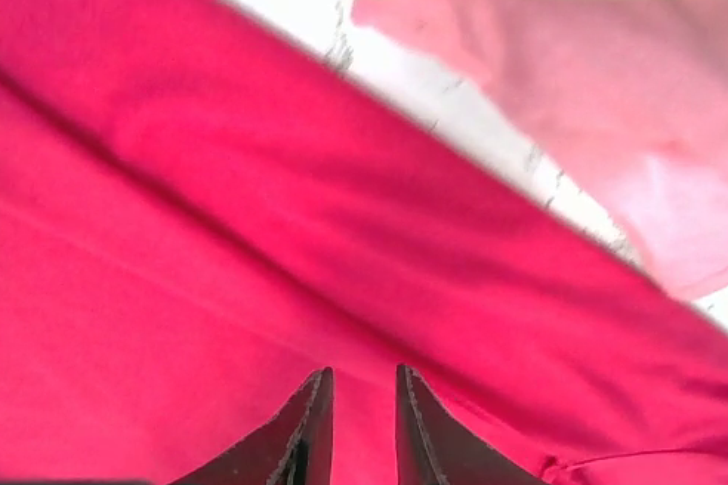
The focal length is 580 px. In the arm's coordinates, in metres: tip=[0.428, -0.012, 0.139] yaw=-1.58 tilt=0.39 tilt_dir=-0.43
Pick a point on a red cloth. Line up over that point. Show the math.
Red cloth: pixel (154, 218)
Spot straight below the gripper: (319, 214)
Error right in the image ≈ -0.068 m
Error up in the image ≈ 0.003 m
Image right, in the arm's axes = (cos(yaw), sin(yaw)) = (cos(-1.58), sin(-1.58)) = (-0.009, -1.000)
Image up, in the arm's axes = (-sin(yaw), cos(yaw)) = (1.000, -0.009)
Move = error right × image right + error up × image up = -0.068 × (-0.009, -1.000) + 0.003 × (1.000, -0.009) = (0.004, 0.068) m
New position = tip + move = (0.428, -0.012) + (0.004, 0.068) = (0.432, 0.056) m
Distance to move = √(0.004² + 0.068²) = 0.068 m
Lined up already (within 0.02 m)? 0.068 ≥ 0.02, so no
